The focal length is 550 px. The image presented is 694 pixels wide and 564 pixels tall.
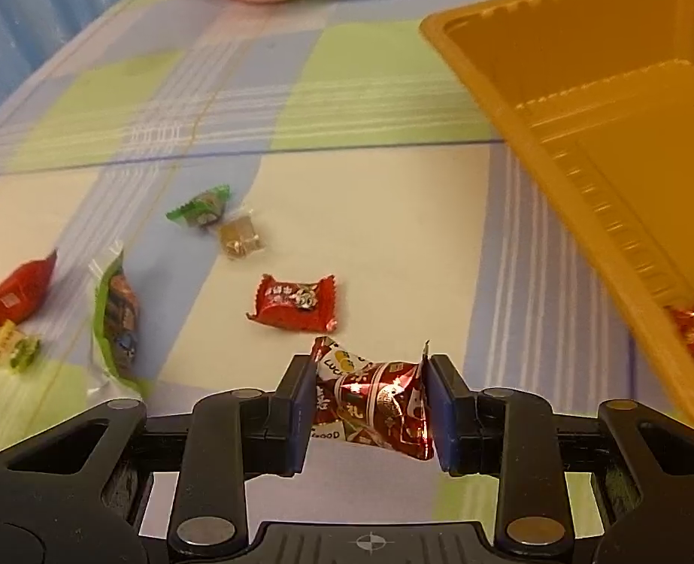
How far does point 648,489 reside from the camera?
0.062m

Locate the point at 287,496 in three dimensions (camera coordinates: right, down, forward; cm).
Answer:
(-2.4, 8.7, 21.6)

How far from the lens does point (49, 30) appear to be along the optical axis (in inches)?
35.43

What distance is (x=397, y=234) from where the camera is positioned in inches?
11.54

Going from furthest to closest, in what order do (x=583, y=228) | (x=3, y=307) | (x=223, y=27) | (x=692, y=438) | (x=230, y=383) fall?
1. (x=223, y=27)
2. (x=3, y=307)
3. (x=230, y=383)
4. (x=583, y=228)
5. (x=692, y=438)

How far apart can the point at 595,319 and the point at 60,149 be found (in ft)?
1.491

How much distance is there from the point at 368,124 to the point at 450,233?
115 millimetres

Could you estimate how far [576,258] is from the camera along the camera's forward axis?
254mm

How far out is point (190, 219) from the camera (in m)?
0.326

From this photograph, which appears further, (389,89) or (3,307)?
(389,89)

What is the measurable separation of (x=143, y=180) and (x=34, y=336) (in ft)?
0.468

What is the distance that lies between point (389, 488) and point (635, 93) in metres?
0.278

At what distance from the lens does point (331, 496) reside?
212 mm

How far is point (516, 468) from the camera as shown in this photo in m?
0.072

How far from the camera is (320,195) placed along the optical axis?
32.8 cm

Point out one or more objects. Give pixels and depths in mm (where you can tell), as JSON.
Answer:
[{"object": "red foil candy", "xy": [377, 401], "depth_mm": 131}, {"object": "green packet", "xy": [116, 316], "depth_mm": 273}, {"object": "green candy", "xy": [200, 209], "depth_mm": 322}, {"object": "yellow candy", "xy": [12, 351], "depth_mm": 294}, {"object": "red packet", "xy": [16, 293], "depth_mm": 307}, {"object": "orange tray", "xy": [522, 105]}]

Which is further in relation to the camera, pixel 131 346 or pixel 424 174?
pixel 424 174

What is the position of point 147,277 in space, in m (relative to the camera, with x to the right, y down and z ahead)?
(-0.118, -0.001, 0.320)
